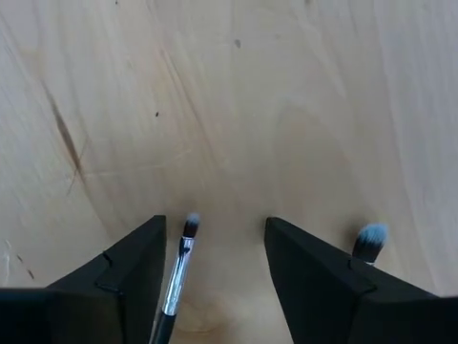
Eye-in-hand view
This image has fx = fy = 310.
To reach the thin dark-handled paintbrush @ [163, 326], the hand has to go left.
